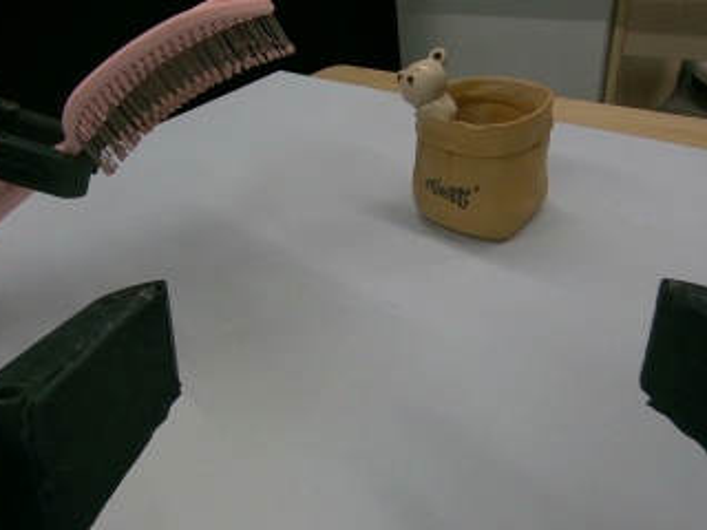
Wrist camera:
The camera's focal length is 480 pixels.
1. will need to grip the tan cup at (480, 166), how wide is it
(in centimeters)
7.4 cm
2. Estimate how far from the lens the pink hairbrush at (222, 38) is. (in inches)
8.6 in
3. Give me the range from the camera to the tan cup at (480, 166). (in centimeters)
26.5 cm
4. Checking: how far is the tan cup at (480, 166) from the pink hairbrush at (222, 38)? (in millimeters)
146 mm
